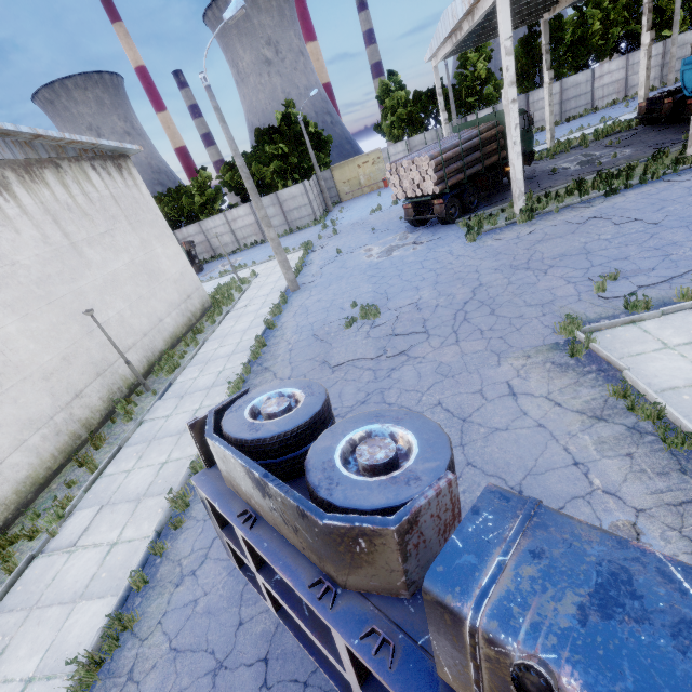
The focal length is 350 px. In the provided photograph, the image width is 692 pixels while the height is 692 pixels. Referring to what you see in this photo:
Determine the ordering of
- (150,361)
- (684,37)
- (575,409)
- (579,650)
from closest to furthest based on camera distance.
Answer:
(579,650), (575,409), (150,361), (684,37)

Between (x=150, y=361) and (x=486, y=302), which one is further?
(x=150, y=361)

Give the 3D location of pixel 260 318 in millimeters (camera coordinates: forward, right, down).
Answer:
(15250, -3789, -1215)

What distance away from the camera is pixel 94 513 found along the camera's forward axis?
7672mm

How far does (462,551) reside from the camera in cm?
176

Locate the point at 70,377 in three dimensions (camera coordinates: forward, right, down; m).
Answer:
(10.73, -8.54, 0.99)

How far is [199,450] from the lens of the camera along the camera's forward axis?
13.7 ft

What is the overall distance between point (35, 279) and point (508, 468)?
1356 cm

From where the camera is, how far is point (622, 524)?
4.26 m

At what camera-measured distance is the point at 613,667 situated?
4.11 ft

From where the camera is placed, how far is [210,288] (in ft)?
79.2

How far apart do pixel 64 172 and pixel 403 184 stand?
46.5 feet

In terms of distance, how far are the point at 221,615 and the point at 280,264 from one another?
45.2 feet

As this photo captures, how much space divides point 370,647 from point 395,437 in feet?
4.95

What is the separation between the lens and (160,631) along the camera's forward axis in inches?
198

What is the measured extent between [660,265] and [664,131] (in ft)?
58.3

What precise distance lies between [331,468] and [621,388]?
5440mm

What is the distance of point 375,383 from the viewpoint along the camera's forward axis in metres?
8.40

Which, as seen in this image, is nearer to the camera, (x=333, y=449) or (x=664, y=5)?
(x=333, y=449)

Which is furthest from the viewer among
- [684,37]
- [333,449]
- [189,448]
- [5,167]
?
[684,37]

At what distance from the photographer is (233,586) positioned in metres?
5.25

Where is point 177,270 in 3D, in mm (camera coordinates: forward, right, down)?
(17391, -8451, -3777)
